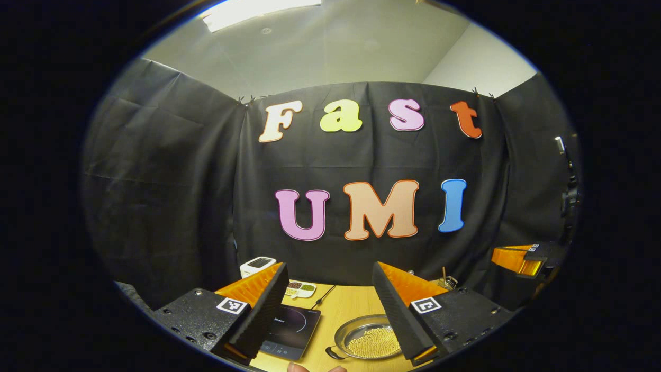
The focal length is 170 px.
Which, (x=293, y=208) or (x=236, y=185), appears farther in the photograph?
(x=236, y=185)

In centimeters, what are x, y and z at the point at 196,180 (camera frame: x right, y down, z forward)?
(-69.0, -3.7, 67.1)

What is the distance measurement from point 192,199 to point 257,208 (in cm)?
37.9

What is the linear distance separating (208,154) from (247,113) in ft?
1.580

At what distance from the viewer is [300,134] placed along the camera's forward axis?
0.850m

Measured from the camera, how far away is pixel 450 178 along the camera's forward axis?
2.159ft

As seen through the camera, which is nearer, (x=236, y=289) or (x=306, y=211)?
(x=236, y=289)

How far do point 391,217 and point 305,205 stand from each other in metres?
0.408

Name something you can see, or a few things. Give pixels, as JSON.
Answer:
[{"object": "dark induction cooktop", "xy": [288, 331]}]

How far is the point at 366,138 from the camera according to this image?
75.0 centimetres

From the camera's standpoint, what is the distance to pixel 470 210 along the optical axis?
626mm

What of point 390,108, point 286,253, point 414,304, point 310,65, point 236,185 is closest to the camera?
point 414,304

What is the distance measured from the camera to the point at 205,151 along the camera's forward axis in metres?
0.726

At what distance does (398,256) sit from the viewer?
69.9 cm

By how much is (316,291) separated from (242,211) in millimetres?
657

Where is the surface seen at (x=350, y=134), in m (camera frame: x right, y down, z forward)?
(0.097, -0.283, 0.774)

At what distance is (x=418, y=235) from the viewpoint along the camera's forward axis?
0.683 m

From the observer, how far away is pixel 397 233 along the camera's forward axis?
2.281 feet
